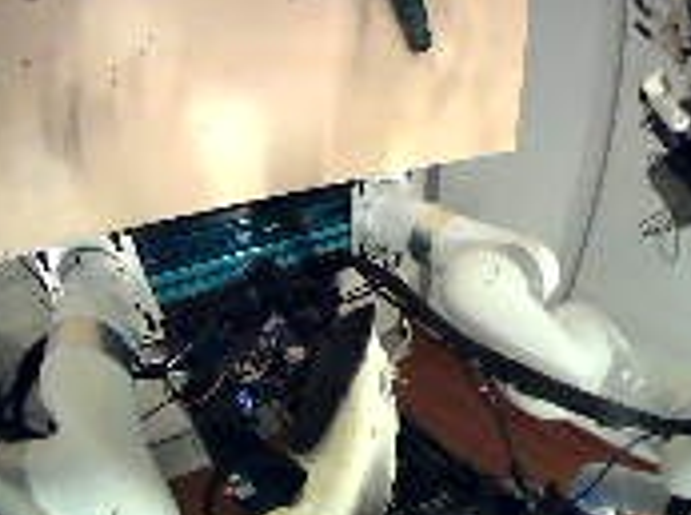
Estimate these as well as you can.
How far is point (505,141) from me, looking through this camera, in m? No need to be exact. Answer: 0.60 m
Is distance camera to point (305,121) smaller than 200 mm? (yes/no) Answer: no
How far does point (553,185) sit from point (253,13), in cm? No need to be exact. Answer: 113 cm
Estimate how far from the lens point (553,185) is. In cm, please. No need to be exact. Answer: 95 cm
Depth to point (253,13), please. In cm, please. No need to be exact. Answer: 25 cm
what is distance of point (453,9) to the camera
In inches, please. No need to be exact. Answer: 14 in
